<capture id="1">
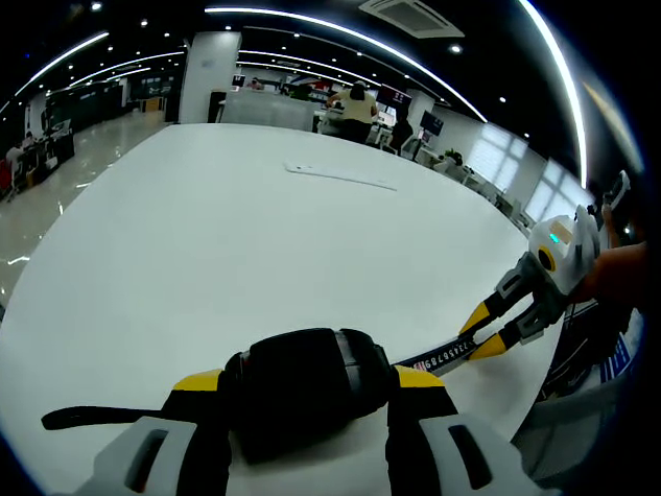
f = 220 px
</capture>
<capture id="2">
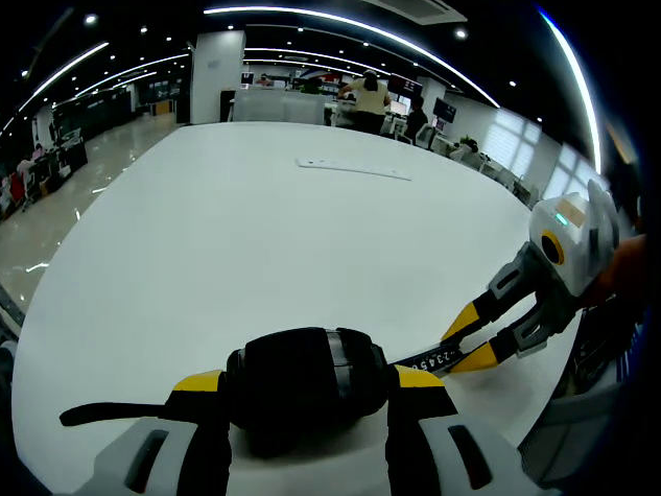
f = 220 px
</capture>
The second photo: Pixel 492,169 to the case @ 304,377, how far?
approximately 4212 millimetres
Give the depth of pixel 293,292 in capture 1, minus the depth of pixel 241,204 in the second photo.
-92 millimetres
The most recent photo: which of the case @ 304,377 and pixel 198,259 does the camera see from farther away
pixel 198,259
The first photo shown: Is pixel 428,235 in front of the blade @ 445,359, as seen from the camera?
nope
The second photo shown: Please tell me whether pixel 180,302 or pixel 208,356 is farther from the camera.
pixel 180,302
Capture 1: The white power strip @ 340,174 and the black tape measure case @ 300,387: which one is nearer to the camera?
the black tape measure case
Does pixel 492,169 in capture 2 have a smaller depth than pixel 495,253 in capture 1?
nope
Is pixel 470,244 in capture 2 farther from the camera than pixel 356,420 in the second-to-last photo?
yep
